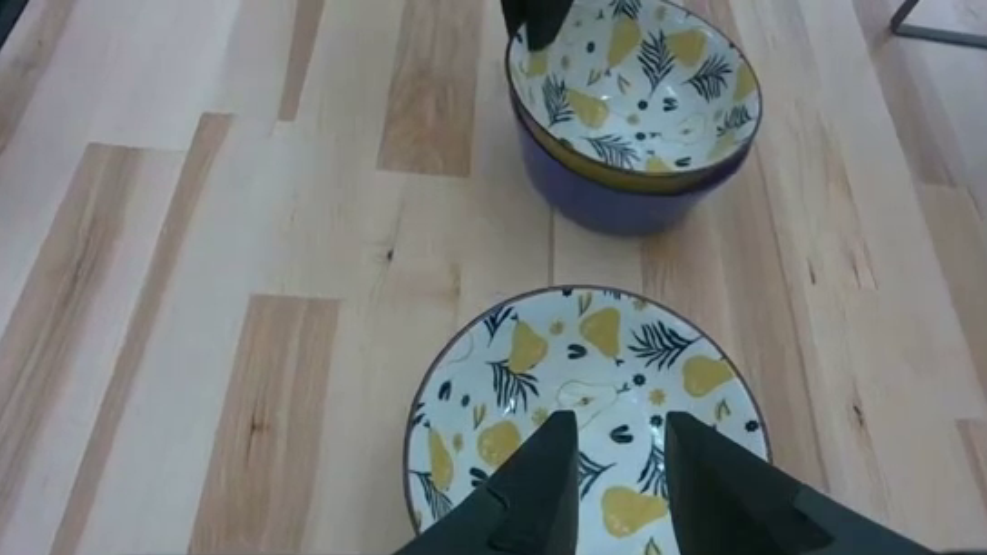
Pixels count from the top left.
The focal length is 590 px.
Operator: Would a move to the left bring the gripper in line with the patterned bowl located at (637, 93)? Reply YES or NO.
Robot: NO
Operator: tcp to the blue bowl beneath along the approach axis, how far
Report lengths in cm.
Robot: roughly 18.1 cm
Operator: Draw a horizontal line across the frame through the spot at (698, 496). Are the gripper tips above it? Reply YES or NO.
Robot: YES
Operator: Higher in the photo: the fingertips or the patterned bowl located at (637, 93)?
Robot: the patterned bowl located at (637, 93)
